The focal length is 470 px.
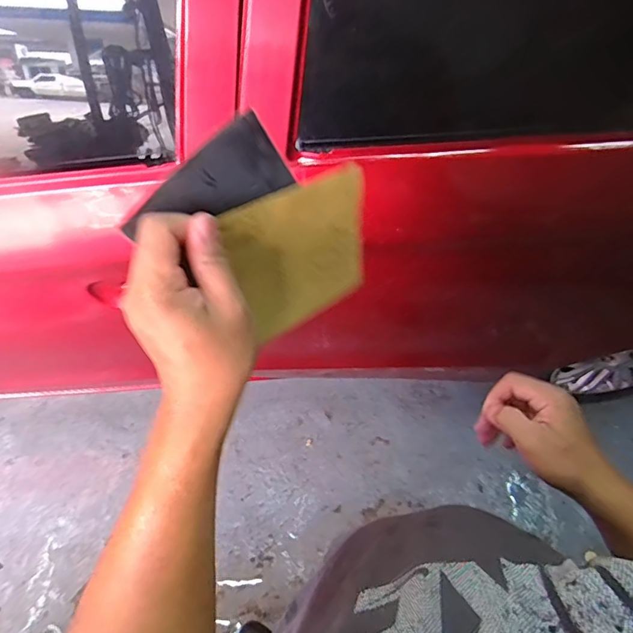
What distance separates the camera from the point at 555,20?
780 mm

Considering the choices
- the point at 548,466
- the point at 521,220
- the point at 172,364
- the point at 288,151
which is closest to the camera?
the point at 172,364

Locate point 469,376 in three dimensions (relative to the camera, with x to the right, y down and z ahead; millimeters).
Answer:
(421, 164, 1293)

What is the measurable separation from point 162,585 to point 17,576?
4.471ft

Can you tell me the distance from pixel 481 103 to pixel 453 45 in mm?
146

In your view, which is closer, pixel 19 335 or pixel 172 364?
pixel 172 364

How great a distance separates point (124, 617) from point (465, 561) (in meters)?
0.230

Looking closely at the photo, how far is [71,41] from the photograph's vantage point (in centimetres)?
146.7

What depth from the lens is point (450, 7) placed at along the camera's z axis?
1013 mm

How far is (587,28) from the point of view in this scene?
72.7 centimetres

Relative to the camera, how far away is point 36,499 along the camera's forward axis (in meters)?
1.391

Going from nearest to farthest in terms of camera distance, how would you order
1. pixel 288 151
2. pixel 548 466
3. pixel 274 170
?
1. pixel 274 170
2. pixel 548 466
3. pixel 288 151

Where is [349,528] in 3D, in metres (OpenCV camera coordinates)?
(0.096, 0.610, 1.352)

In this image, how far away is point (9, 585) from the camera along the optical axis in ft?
4.229

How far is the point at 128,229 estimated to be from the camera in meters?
0.289

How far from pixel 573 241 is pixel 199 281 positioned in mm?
968

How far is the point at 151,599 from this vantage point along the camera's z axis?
29.5 centimetres

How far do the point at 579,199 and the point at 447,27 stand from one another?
498mm

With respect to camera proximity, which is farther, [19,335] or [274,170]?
[19,335]

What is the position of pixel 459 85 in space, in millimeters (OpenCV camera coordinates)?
(343, -555, 1133)

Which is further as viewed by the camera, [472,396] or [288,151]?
[472,396]

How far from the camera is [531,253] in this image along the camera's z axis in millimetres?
1100

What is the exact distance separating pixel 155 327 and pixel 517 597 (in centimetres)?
27.5
